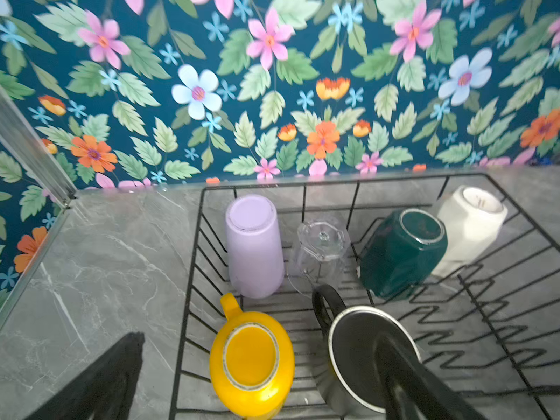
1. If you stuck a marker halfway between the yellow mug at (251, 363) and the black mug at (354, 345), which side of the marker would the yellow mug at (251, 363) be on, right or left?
left
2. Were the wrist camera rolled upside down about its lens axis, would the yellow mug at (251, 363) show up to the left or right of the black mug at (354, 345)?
right
